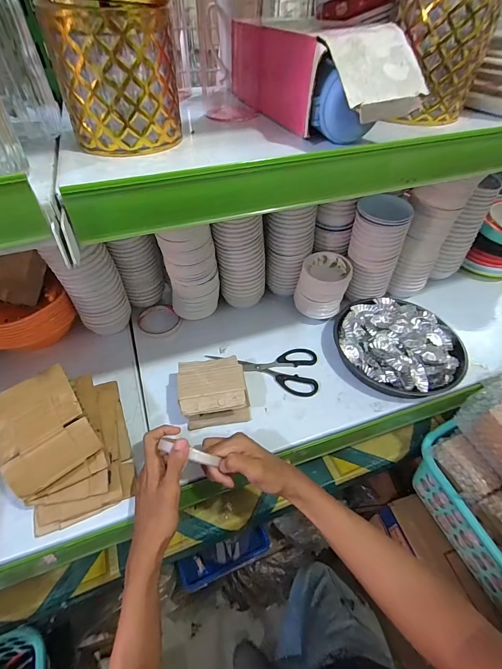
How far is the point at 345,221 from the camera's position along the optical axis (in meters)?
0.597

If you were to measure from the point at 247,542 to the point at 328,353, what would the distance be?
52.4cm

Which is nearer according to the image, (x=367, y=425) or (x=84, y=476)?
(x=84, y=476)

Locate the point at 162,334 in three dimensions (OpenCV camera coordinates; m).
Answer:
(-0.170, 0.000, 0.626)

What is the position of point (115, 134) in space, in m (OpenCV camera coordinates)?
(-0.115, -0.170, 0.273)

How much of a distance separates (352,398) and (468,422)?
17.5cm

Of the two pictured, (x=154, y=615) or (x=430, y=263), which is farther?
(x=430, y=263)

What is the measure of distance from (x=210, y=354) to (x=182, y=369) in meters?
0.092

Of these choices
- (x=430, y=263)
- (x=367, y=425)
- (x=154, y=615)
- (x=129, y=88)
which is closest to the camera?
(x=129, y=88)

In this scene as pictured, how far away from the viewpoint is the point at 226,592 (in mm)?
1140

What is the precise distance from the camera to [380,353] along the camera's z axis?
55.9cm

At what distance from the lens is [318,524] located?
40.2 cm

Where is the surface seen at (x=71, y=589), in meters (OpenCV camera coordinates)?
(-0.265, 0.376, 0.481)

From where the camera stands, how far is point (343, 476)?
1.939 feet

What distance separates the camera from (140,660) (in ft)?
1.010

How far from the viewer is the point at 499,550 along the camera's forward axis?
0.468 m

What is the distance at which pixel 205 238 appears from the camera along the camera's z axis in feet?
1.763

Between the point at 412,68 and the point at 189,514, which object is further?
the point at 189,514

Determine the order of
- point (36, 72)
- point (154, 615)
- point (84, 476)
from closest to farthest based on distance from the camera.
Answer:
point (36, 72) → point (154, 615) → point (84, 476)

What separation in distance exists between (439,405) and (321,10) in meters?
0.533

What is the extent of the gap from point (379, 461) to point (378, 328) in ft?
0.793

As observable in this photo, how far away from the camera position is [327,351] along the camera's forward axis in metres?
0.602

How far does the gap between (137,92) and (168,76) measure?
0.036m
